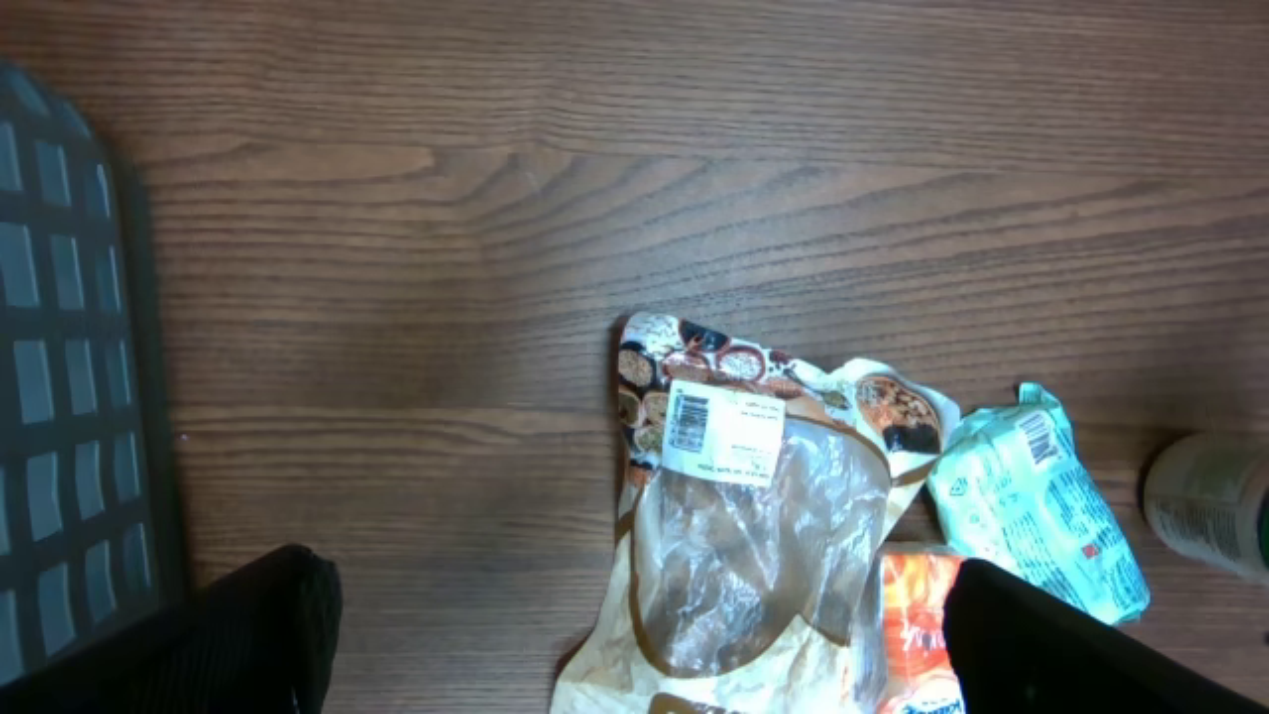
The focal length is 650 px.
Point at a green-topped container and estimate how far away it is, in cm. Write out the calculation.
Location: (1208, 504)
Edge pixels: (1202, 433), (1202, 560)
Apparent size = 560 - 433 = 127 px
Real size: about 6.3 cm
Distance = focal length * real size / apparent size = 650 * 6.3 / 127 = 32.2 cm
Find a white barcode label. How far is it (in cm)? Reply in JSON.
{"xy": [718, 431], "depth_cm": 27.0}
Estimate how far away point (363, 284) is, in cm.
29.9
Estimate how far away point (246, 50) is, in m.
0.29
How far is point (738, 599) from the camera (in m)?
0.28
